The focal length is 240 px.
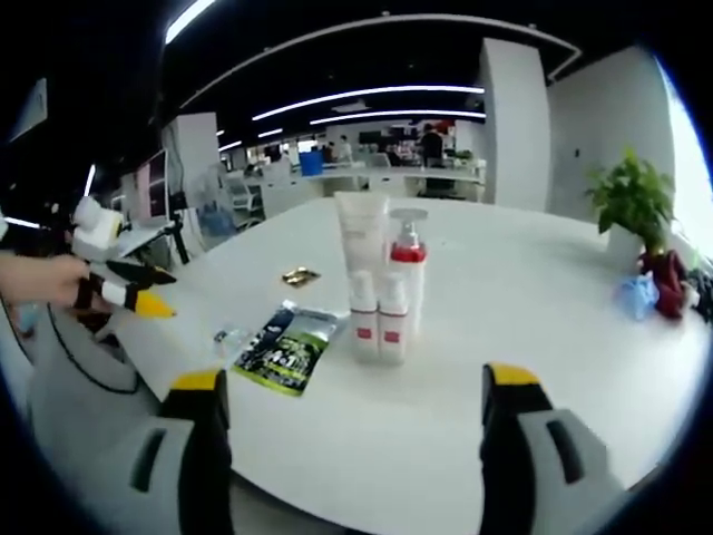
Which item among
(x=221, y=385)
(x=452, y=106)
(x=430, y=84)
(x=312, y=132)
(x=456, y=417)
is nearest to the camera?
(x=221, y=385)

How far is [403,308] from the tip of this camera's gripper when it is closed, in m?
0.101

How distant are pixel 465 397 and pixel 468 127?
5.817 meters

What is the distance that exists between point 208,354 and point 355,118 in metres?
5.829

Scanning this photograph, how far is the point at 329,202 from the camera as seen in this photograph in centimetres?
116.2

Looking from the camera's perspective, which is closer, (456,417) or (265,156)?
(456,417)

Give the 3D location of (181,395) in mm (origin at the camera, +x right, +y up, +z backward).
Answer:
(-70, -52, -64)

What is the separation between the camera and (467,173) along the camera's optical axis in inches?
103.34

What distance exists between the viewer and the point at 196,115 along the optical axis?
3142 mm

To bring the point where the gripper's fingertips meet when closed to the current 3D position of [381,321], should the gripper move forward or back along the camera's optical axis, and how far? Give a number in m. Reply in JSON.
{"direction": "forward", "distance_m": 0.101}

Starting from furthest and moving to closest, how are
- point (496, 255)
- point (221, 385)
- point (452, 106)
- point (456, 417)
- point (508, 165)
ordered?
point (452, 106) > point (508, 165) > point (496, 255) > point (456, 417) > point (221, 385)

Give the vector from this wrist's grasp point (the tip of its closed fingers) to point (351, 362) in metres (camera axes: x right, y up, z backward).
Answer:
(-0.014, -0.063, -0.142)

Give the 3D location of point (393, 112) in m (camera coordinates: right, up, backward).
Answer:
(0.932, 3.614, -4.550)

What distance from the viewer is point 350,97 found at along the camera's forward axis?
14.088ft

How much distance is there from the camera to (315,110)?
4.621 metres

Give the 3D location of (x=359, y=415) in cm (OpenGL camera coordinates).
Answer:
(0.5, -15.2, -20.2)

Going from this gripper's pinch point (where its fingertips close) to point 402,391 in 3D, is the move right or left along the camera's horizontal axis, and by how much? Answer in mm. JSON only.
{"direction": "right", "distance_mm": 42}

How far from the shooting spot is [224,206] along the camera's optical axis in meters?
3.410

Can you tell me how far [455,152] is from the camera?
14.702 ft

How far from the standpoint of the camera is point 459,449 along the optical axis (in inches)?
5.89

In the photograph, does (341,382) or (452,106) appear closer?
(341,382)

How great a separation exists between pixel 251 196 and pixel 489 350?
11.760 ft

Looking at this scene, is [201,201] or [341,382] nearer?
[341,382]

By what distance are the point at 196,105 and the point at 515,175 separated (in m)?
5.533

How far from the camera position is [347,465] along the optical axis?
15.2 centimetres

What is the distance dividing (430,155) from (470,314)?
3.985 m

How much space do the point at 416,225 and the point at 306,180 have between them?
2.789 meters
